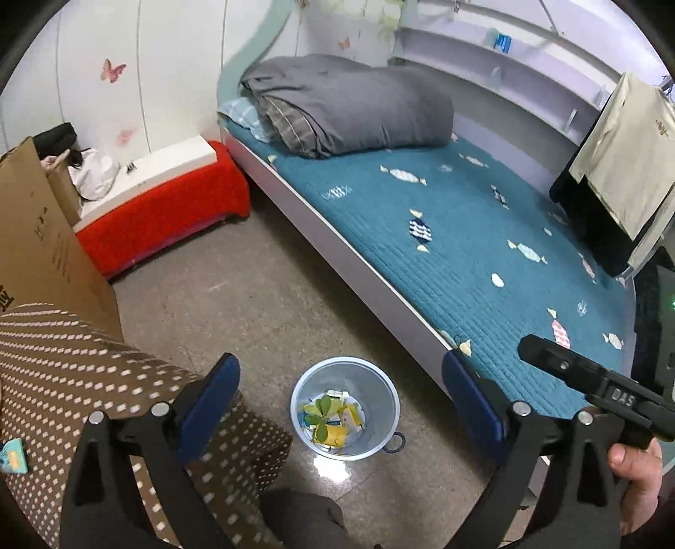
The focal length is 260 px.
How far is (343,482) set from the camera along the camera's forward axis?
612 millimetres

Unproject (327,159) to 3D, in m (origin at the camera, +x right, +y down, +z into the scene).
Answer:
(-0.041, -0.422, 0.826)

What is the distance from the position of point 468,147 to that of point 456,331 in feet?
3.922

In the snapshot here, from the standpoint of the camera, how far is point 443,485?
0.607 metres

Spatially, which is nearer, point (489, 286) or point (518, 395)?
point (518, 395)

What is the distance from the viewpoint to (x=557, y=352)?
11.4 centimetres

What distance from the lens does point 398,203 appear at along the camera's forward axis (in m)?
0.722

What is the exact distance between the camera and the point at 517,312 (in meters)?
0.530

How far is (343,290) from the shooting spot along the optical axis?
3.361 feet

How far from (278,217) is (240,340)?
65.6 centimetres

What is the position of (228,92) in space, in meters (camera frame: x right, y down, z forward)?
(-0.528, -0.906, 0.911)

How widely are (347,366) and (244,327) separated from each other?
17.78 inches

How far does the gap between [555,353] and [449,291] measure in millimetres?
443

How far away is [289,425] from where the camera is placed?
70.5cm

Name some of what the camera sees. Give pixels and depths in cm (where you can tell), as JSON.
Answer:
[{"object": "small teal pack", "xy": [14, 455]}, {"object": "green leafy sprig", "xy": [322, 411], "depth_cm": 70.9}, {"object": "teal bed", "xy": [464, 253], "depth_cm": 62.9}, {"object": "pale blue trash bin", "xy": [381, 427], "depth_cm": 57.8}, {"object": "red bench", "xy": [160, 215], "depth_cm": 84.9}, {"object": "brown dotted cloth", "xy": [85, 380]}]

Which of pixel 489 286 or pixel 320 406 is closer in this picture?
pixel 489 286

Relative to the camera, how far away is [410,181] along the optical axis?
2.686ft

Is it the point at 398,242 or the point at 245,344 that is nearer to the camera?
the point at 398,242
